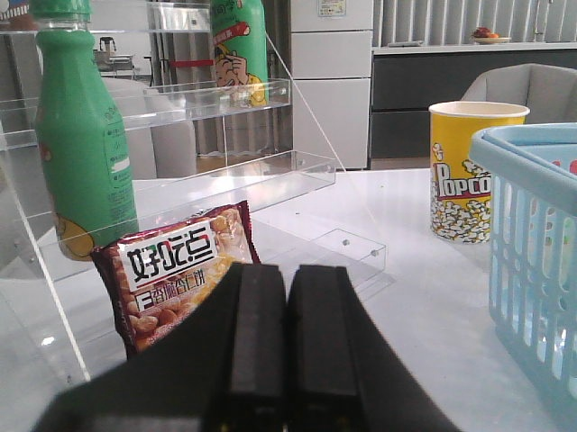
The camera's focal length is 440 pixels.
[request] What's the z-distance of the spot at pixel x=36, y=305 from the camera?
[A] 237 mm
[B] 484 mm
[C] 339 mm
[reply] B
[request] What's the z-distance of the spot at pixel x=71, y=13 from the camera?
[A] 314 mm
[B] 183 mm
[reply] A
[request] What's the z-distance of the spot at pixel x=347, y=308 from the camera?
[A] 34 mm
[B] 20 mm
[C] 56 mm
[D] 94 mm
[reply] D
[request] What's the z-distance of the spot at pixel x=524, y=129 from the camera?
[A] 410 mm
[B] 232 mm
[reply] A
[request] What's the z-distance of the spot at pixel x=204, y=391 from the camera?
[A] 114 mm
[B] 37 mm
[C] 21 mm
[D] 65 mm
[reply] D
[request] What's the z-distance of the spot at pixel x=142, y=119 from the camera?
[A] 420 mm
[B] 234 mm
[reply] A
